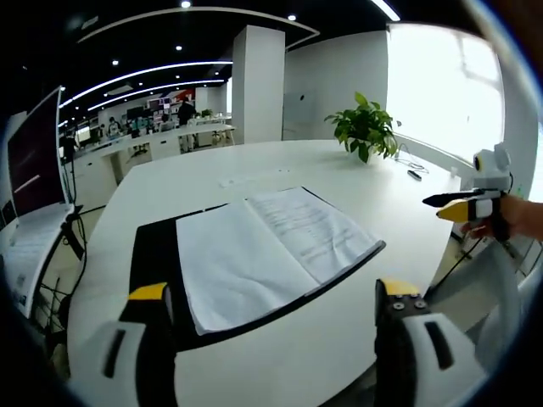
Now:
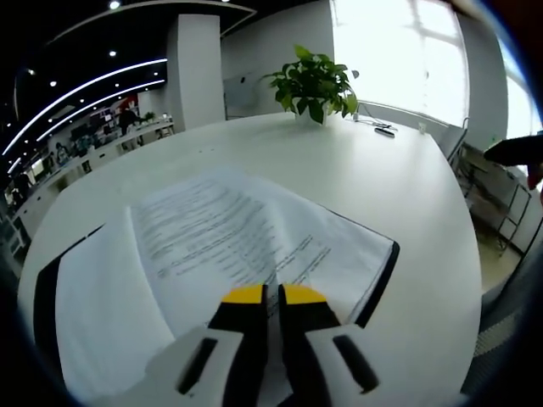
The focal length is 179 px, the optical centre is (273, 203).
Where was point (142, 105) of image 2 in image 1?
[198, 100]
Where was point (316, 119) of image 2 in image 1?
[362, 159]
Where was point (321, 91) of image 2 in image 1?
[368, 138]
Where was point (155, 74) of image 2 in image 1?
[216, 73]
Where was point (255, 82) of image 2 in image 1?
[313, 102]
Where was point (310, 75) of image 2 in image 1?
[363, 121]
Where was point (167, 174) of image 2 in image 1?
[260, 182]
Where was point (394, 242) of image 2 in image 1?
[383, 241]
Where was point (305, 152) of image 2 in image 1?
[350, 186]
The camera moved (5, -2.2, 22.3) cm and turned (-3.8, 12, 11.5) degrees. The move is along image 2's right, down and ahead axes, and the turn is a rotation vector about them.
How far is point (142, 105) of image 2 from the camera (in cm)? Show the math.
Same point in image 1: (198, 100)
Lens distortion: too large to triangulate
Depth ≈ 425.3 cm
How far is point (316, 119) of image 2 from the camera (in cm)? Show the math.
Same point in image 1: (362, 159)
Lens distortion: too large to triangulate
Depth ≈ 60.3 cm
